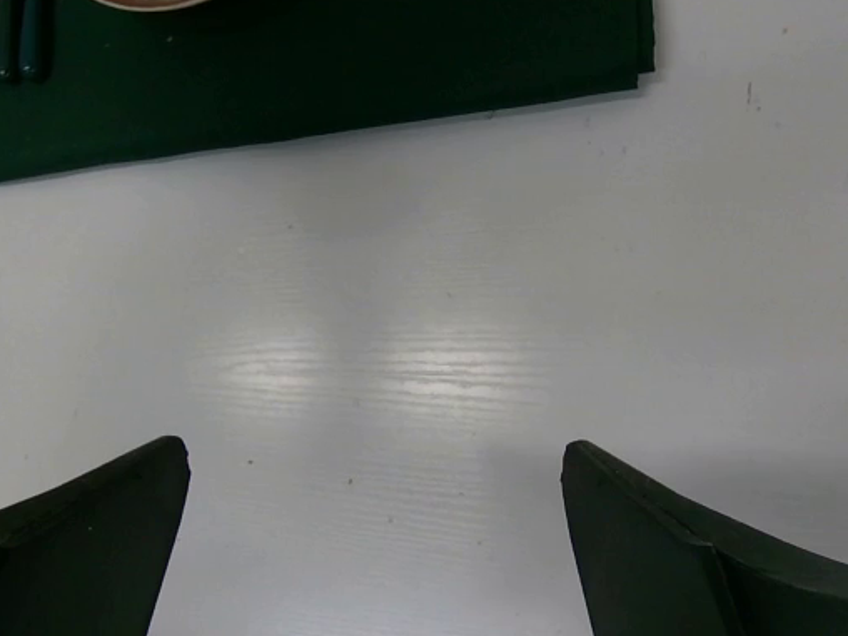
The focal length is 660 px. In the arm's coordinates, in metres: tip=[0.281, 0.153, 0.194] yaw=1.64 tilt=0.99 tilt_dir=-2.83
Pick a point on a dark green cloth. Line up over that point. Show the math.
Dark green cloth: at (291, 57)
Where the gripper would land: (516, 437)
Offset right in the picture ≈ -0.115 m
Offset up in the picture ≈ 0.204 m
Picture right, in the arm's axes = (cos(yaw), sin(yaw)) = (cos(1.64), sin(1.64)) = (-0.069, 0.998)
Picture up, in the arm's axes = (-sin(yaw), cos(yaw)) = (-0.998, -0.069)
Move = offset right × picture right + offset up × picture up = -0.115 × (-0.069, 0.998) + 0.204 × (-0.998, -0.069) = (-0.196, -0.129) m
Target = tip + move = (0.281, 0.153) + (-0.196, -0.129) = (0.085, 0.024) m
Length of the move = √((-0.196)² + (-0.129)²) = 0.235 m
Already lined up (within 0.02 m)? 0.235 ≥ 0.02, so no
